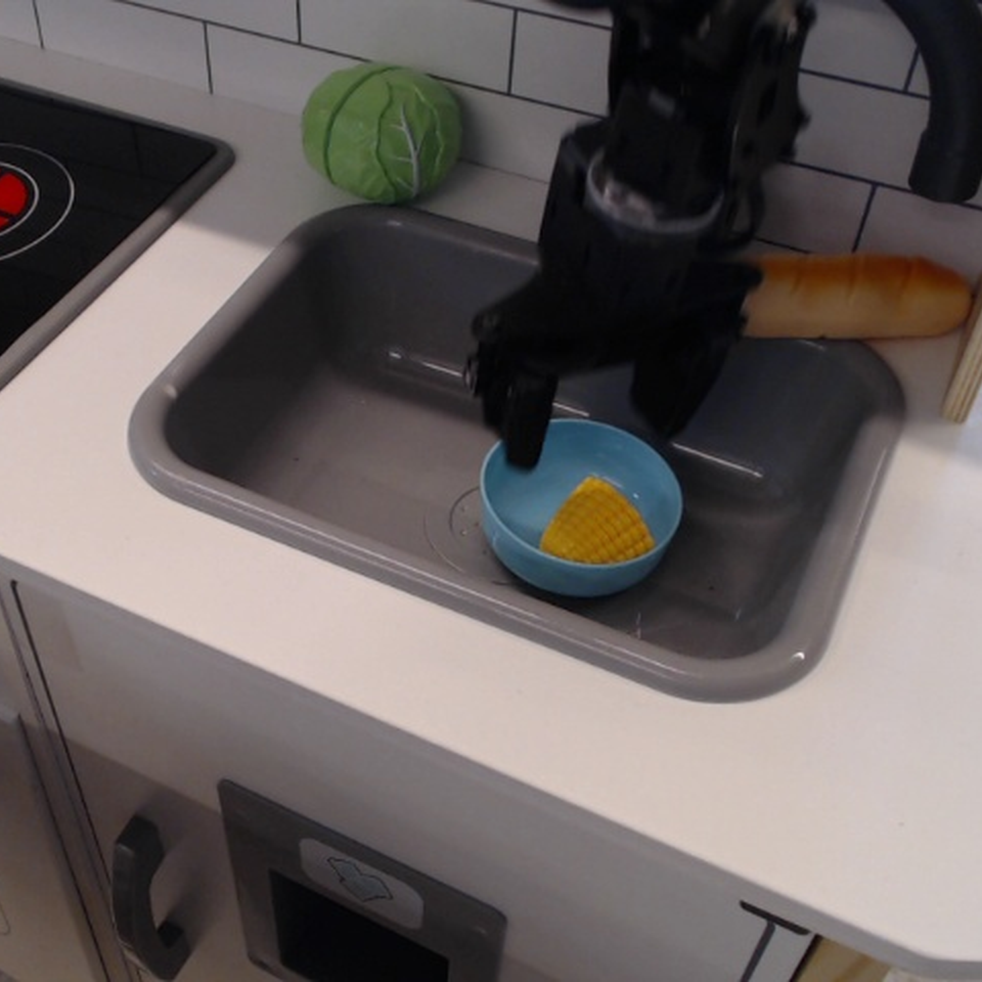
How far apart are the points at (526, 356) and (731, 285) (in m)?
0.073
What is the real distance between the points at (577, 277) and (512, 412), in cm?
4.7
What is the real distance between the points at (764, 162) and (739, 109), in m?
0.037
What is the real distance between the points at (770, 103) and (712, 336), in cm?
9.6
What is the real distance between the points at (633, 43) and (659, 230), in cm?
5.1
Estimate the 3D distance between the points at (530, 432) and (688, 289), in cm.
6.8
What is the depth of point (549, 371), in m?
0.402
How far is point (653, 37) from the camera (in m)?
0.349
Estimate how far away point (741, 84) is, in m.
0.312
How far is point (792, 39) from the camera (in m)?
0.314
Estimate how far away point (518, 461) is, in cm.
42.6
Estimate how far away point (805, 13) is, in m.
0.309
